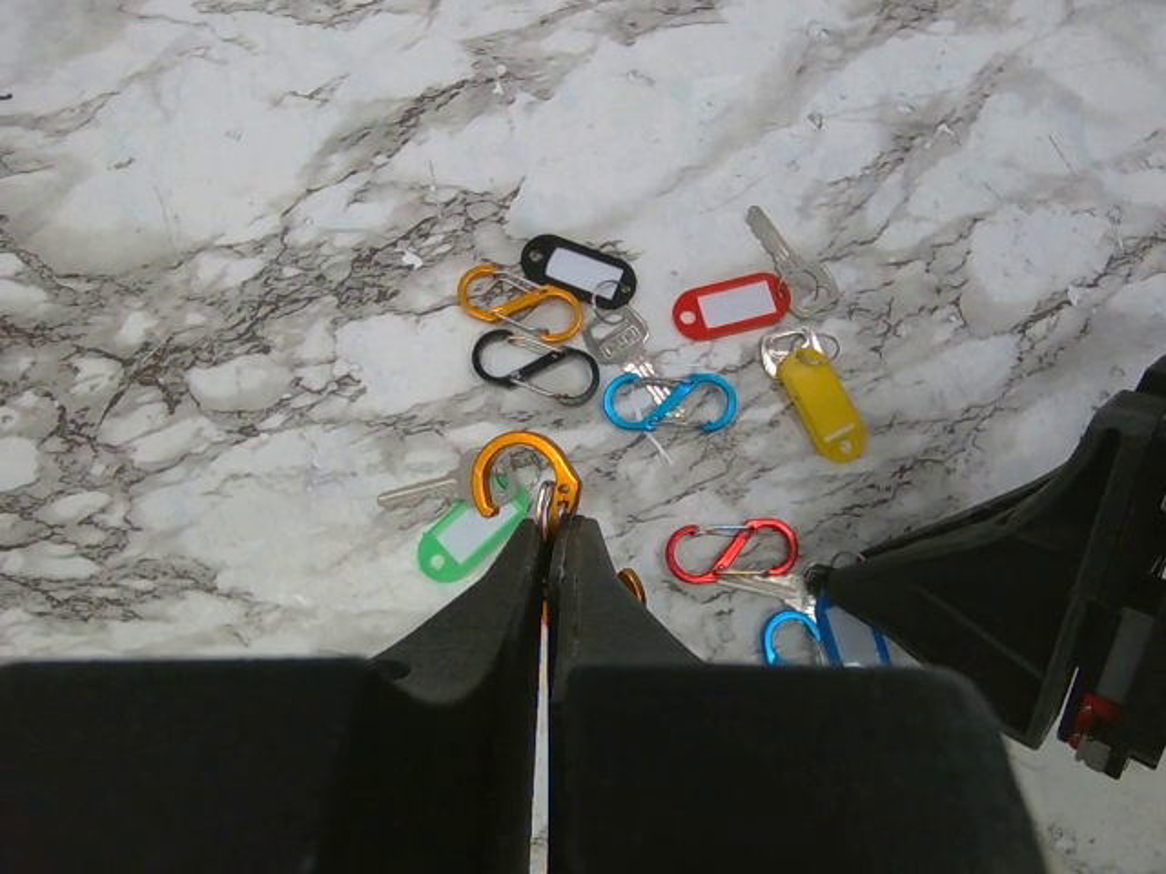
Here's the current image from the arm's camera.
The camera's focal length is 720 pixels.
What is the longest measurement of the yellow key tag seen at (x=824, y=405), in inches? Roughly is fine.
It's about 2 in long.
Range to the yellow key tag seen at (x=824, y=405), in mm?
About 282 mm from the camera.
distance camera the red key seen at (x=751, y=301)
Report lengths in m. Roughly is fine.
0.29 m from the camera.
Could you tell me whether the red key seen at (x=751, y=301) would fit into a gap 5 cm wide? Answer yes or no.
Yes
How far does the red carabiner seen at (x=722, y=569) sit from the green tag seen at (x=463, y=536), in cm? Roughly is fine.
About 10 cm.
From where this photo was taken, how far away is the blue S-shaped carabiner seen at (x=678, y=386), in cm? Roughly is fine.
The camera is 28 cm from the blue S-shaped carabiner seen at (x=678, y=386).
